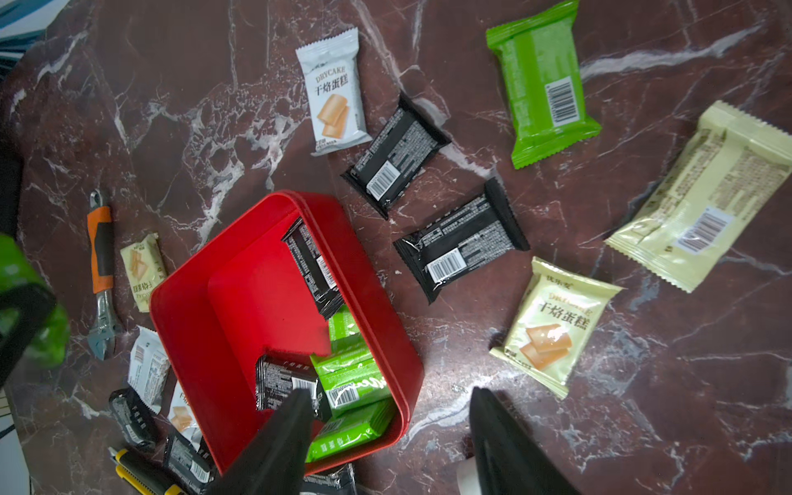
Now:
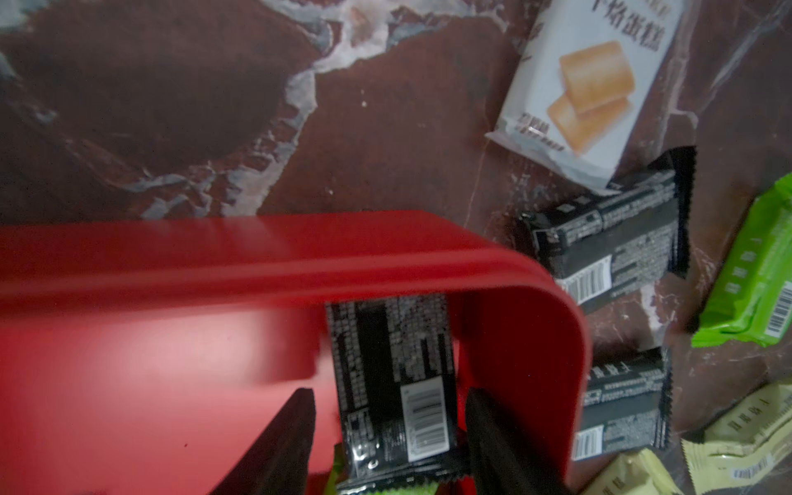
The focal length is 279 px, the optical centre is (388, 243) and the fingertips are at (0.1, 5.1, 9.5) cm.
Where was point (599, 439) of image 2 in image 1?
[459, 257]
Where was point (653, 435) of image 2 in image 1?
[507, 241]
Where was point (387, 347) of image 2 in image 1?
[305, 244]
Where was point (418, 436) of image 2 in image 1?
[328, 277]
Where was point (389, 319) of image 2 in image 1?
[301, 232]
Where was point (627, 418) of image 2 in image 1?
[474, 237]
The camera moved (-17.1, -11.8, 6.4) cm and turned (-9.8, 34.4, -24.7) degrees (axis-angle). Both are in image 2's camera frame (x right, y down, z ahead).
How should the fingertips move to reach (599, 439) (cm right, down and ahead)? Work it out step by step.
In image 1: (459, 257)
Lens distortion: small
Without the rotation = (459, 257) rotated by (9.8, -34.4, 24.7) degrees = (289, 201)
Shift in x = 289 - 599 = -310 px
Pixels from centre = 289 - 388 = -99 px
Depth = (focal length * move right - pixels from centre * move ahead) / shift = (279 * (-17.1) - (-99) * 6.4) / (-310) = (-4770.9 - (-633.6)) / (-310) = -4137.3 / (-310) = 13.3 cm
Right of the camera: about 10.0 cm
Down from the camera: about 8.7 cm
Offset = (right, down, depth) - fingertips = (10.0, 8.7, 13.3) - (0.1, 5.1, 9.5) = (9.9, 3.6, 3.8) cm
Between the fingers? no
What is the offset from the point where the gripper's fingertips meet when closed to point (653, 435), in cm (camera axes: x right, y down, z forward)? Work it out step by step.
In image 1: (507, 241)
Lens distortion: small
Without the rotation = (507, 241) rotated by (9.8, -34.4, 24.7) degrees = (338, 206)
Shift in x = 338 - 653 = -315 px
Pixels from centre = 338 - 388 = -50 px
Depth = (focal length * move right - pixels from centre * move ahead) / shift = (279 * (-17.1) - (-50) * 6.4) / (-315) = (-4770.9 - (-320)) / (-315) = -4450.9 / (-315) = 14.1 cm
Right of the camera: about 13.4 cm
Down from the camera: about 9.1 cm
Offset = (right, down, depth) - fingertips = (13.4, 9.1, 14.1) - (0.1, 5.1, 9.5) = (13.3, 4.0, 4.6) cm
Between the fingers? no
